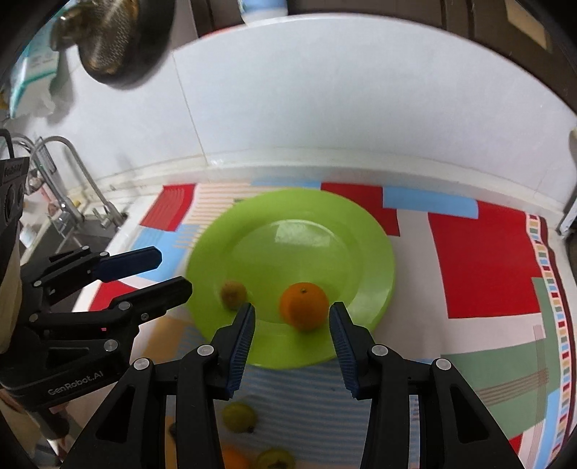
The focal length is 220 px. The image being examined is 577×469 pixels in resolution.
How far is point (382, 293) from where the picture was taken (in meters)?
0.180

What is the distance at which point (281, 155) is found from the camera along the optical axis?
0.307 meters

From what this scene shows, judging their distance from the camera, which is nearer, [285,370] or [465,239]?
[285,370]

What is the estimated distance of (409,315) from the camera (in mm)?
179

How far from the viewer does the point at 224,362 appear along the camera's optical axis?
0.069 m

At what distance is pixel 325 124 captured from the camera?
10.23 inches

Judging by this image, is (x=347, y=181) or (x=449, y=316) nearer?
(x=449, y=316)

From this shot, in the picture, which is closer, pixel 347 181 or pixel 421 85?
pixel 421 85

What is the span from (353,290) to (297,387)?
3.99 inches

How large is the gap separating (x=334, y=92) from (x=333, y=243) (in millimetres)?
182

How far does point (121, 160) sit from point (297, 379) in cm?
51.3

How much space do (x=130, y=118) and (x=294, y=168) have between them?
31.6cm

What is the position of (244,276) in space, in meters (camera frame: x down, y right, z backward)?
(0.044, -0.047, -0.229)

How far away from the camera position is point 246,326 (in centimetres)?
9.6

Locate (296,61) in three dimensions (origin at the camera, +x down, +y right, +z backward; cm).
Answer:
(-20.2, 0.8, -20.2)

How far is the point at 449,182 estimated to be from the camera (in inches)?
9.76

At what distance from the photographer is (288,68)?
0.211m

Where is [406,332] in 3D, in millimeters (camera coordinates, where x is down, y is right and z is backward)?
(88, 108, -168)

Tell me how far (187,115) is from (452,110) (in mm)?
366

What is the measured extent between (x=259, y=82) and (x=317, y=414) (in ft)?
1.155

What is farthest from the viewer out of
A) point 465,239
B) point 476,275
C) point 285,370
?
point 465,239

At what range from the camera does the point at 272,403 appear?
143 millimetres

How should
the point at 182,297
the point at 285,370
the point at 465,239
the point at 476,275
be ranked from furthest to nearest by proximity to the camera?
1. the point at 465,239
2. the point at 476,275
3. the point at 285,370
4. the point at 182,297
